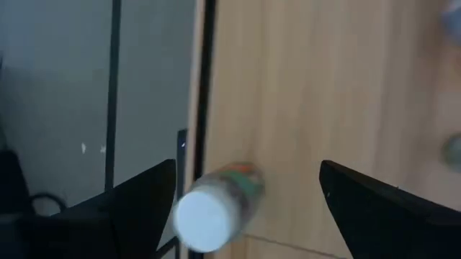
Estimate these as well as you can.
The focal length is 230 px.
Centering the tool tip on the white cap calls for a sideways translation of 2.9 centimeters left.
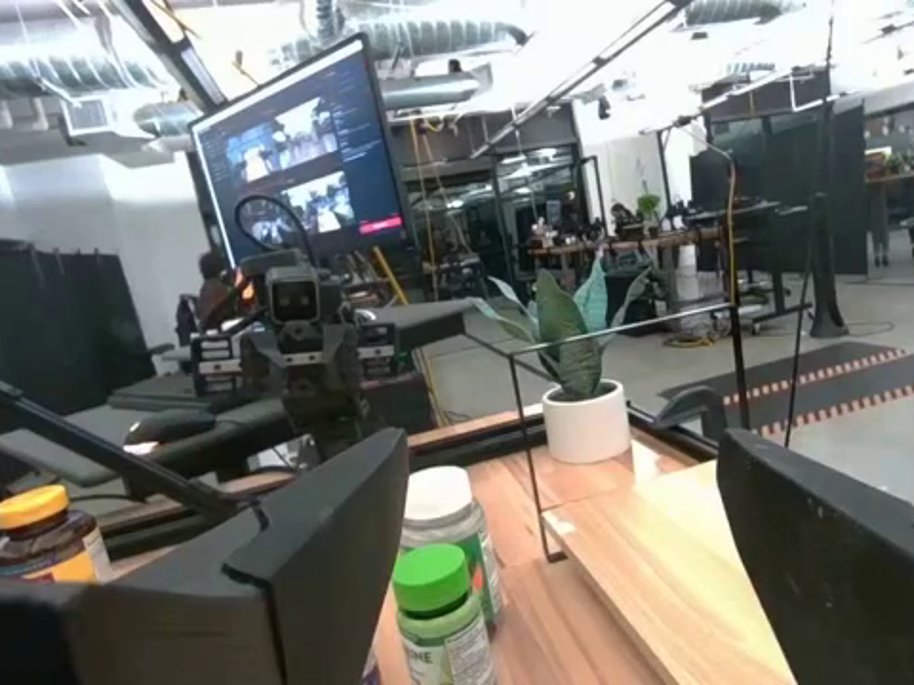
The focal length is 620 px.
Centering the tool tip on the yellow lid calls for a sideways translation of 30.3 centimeters left.
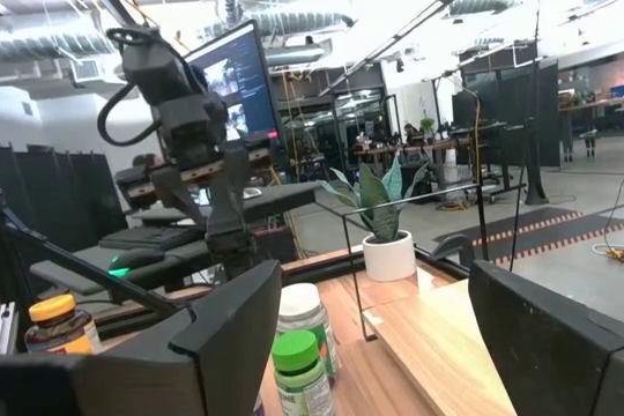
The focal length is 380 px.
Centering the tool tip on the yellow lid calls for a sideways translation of 30.7 centimeters left.
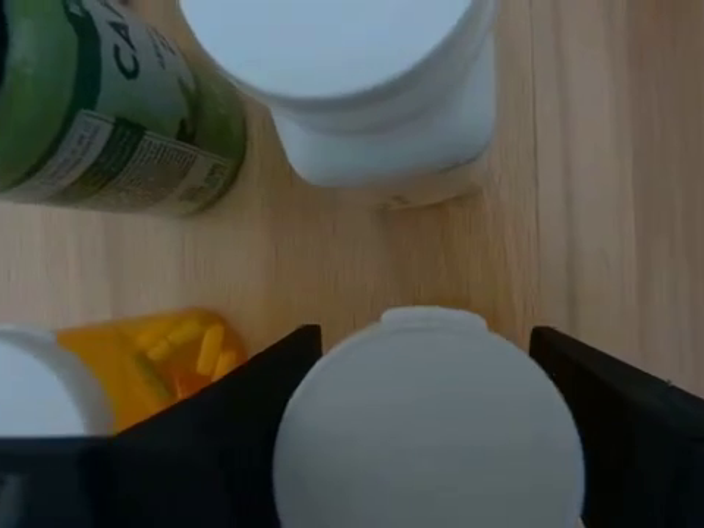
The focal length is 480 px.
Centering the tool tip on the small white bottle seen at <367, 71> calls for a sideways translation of 1.3 centimeters left.
